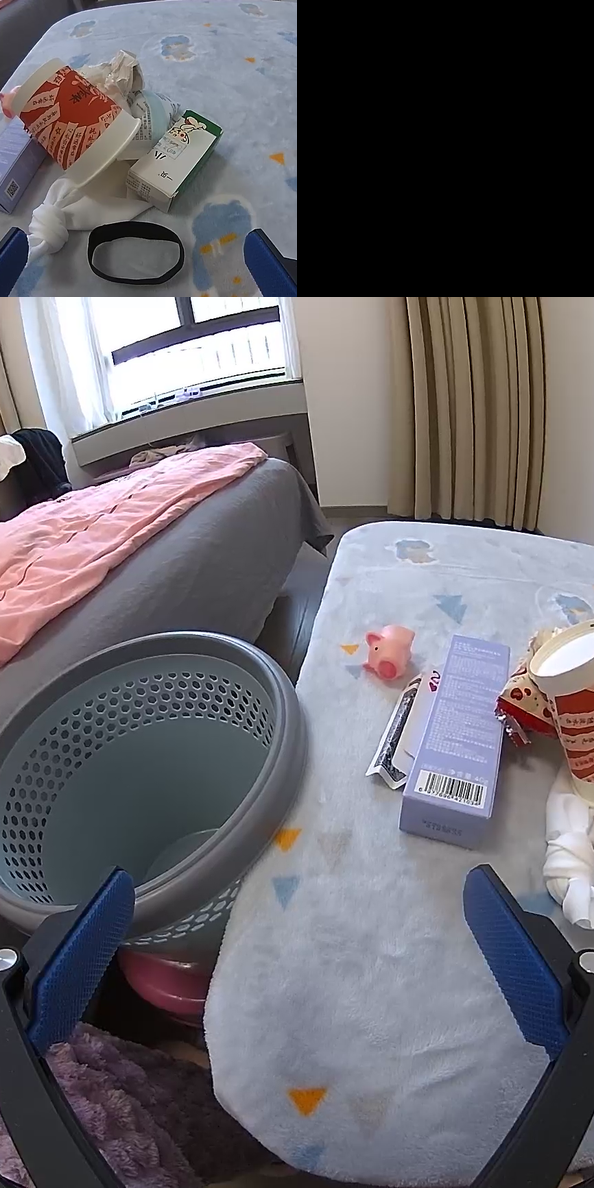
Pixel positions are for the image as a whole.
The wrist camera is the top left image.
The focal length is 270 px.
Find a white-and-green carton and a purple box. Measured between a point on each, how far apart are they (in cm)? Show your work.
White-and-green carton: pixel (174, 159), depth ≈ 19.5 cm
Purple box: pixel (4, 165), depth ≈ 21.5 cm
Gap across the image ≈ 14.3 cm
Depth gap = 21.5 − 19.5 = 2.0 cm
Distance = √(gap across the image² + depth gap²) = √(14.3² + 2.0²) = 14.4 cm
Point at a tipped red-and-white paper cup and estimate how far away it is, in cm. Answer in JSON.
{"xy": [73, 124], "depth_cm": 17.1}
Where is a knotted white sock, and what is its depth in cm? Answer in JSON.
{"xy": [66, 212], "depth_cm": 19.3}
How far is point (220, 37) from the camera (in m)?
0.38
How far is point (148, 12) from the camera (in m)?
0.49
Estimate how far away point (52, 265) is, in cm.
18.3
